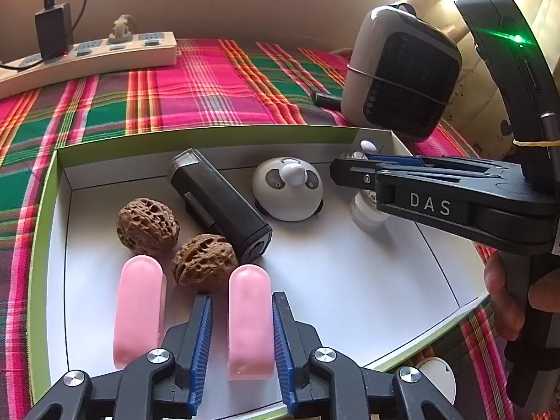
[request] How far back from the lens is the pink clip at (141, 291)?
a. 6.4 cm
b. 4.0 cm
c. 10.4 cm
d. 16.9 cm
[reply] c
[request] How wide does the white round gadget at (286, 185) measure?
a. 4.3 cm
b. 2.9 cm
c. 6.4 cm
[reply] a
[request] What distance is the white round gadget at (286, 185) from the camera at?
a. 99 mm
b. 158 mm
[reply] b
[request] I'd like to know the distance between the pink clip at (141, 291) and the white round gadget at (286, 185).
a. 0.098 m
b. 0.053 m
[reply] a
